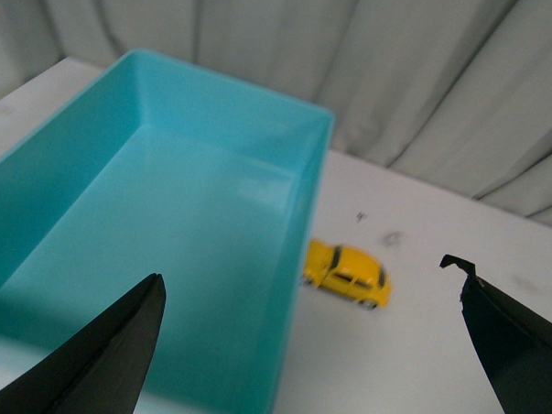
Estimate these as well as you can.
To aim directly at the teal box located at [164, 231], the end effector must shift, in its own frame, down.
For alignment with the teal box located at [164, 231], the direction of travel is left.
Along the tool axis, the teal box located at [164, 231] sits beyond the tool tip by 23.0 centimetres.
